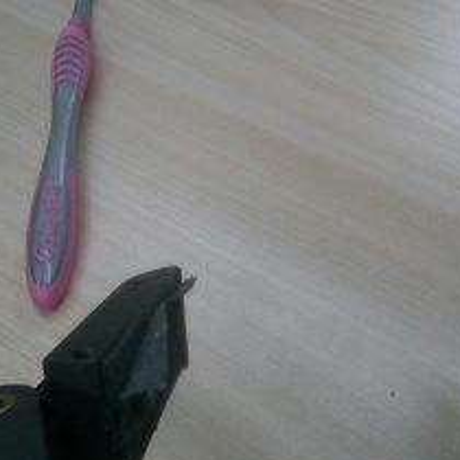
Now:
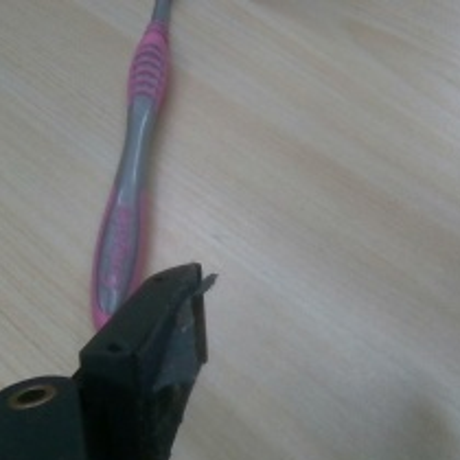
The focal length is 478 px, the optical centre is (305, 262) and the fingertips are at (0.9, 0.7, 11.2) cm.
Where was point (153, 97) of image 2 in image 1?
[76, 85]
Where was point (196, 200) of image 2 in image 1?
[128, 177]
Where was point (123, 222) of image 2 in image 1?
[52, 199]
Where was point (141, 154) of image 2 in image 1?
[68, 138]
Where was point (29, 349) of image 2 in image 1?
out of view
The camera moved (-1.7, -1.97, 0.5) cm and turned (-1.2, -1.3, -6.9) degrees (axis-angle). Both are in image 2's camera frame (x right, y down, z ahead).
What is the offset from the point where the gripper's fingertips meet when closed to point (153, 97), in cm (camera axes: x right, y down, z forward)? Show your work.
Same point in image 1: (76, 85)
Lens distortion: small
Without the rotation = (76, 85) rotated by (1.2, 1.3, 6.9) degrees = (111, 50)
Shift in y = 50 - 97 = -47 px
Pixels from centre = 50 - 262 = -212 px
Depth = (focal length * move down - pixels from centre * move ahead) / shift = (478 * (-1.97) - (-212) * 0.5) / (-47) = (-941.66 - (-106)) / (-47) = -835.66 / (-47) = 17.8 cm
Right of the camera = (x - centre x) * depth / focal length = (153 - 305) * 17.8 / 478 = -5.7 cm
Down from the camera = (y - centre y) * depth / focal length = (97 - 262) * 17.8 / 478 = -6.1 cm
From the fingertips = (right, down, depth) - fingertips = (-5.7, -6.1, 17.8) - (0.9, 0.7, 11.2) = (-6.6, -6.8, 6.6) cm
Would the fingertips close on that exact spot? no
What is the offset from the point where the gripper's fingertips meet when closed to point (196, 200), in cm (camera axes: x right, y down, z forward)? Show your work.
Same point in image 1: (128, 177)
Lens distortion: small
Without the rotation = (128, 177) rotated by (1.2, 1.3, 6.9) degrees = (151, 147)
Shift in y = 147 - 200 = -53 px
Pixels from centre = 147 - 262 = -115 px
Depth = (focal length * move down - pixels from centre * move ahead) / shift = (478 * (-1.97) - (-115) * 0.5) / (-53) = (-941.66 - (-57.5)) / (-53) = -884.16 / (-53) = 16.7 cm
Right of the camera = (x - centre x) * depth / focal length = (196 - 305) * 16.7 / 478 = -3.8 cm
Down from the camera = (y - centre y) * depth / focal length = (200 - 262) * 16.7 / 478 = -2.2 cm
From the fingertips = (right, down, depth) - fingertips = (-3.8, -2.2, 16.7) - (0.9, 0.7, 11.2) = (-4.7, -2.9, 5.5) cm
Would the fingertips close on that exact spot? no
